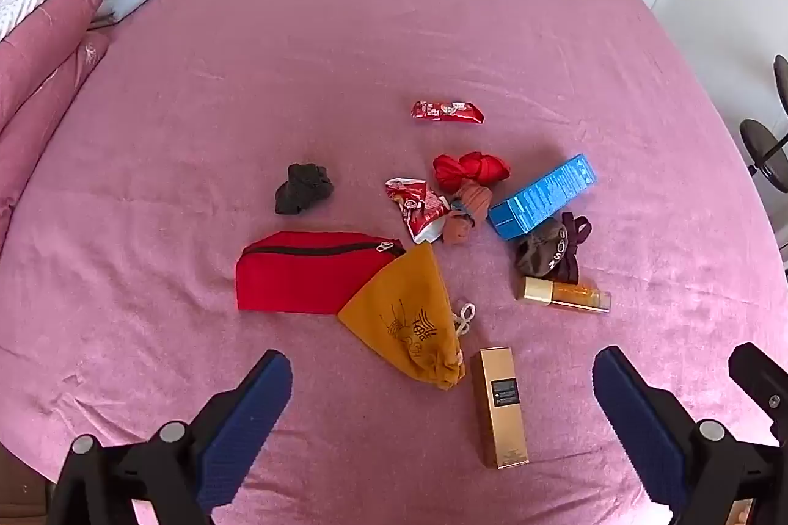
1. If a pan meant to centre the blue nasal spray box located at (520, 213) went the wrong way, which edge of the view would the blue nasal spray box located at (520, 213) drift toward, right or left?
right
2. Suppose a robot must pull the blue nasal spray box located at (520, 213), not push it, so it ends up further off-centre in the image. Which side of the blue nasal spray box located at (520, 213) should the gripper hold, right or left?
right
